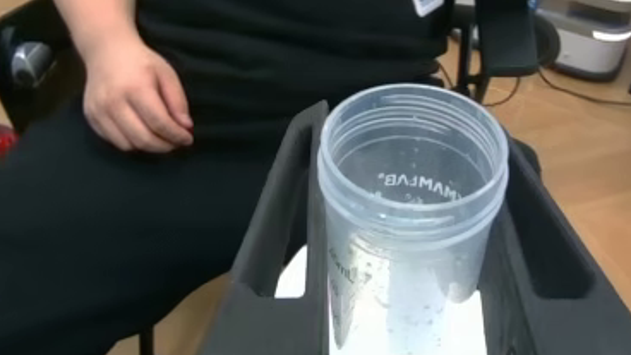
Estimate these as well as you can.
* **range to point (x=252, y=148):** 0.59 m
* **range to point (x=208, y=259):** 0.56 m
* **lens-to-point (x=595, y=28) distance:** 1.59 m
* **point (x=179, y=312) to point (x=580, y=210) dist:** 0.96 m
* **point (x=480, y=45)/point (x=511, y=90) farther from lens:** Point (x=511, y=90)
